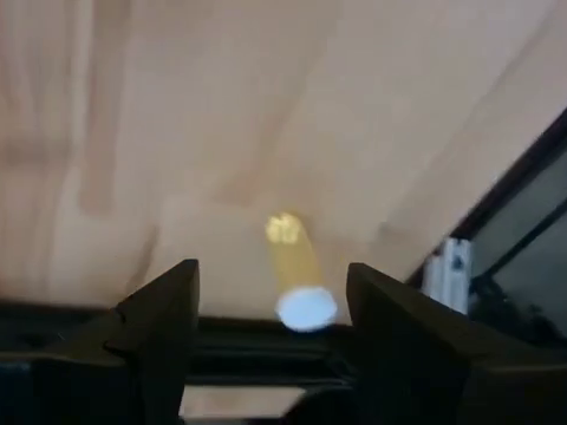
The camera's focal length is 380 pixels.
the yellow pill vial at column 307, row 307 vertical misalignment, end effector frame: 4.8cm down.
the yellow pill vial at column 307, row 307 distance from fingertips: 8.0cm.
